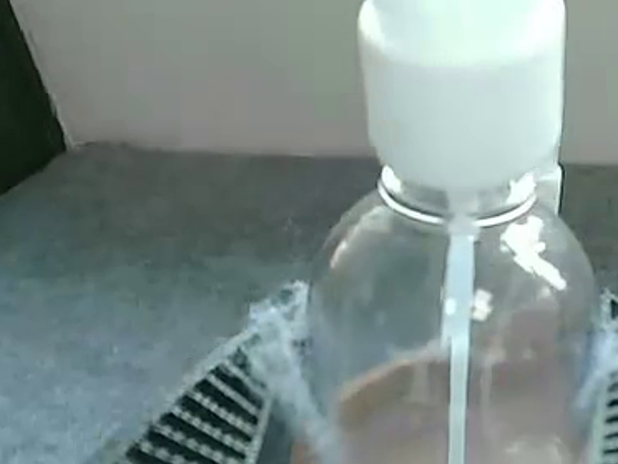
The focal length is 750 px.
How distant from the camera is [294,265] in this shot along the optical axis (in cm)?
41.5

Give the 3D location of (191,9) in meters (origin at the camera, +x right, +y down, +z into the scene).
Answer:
(-0.078, -0.148, 0.499)

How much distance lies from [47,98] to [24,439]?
1.091ft

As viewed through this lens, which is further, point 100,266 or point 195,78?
point 195,78

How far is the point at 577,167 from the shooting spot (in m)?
0.43

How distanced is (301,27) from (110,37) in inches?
6.18

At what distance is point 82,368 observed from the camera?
0.38 metres

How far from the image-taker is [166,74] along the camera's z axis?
542 millimetres

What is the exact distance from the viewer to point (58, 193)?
55.2 centimetres

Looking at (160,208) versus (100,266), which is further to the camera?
(160,208)

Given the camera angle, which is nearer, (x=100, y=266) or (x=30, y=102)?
(x=100, y=266)

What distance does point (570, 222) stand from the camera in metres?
0.39

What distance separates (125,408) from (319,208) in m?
0.17

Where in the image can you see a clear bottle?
(447, 383)

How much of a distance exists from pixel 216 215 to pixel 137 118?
0.15 metres

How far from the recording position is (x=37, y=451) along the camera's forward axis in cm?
34.5

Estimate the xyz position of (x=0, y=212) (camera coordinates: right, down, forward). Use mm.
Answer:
(-216, -15, 548)

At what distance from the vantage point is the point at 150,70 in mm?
547
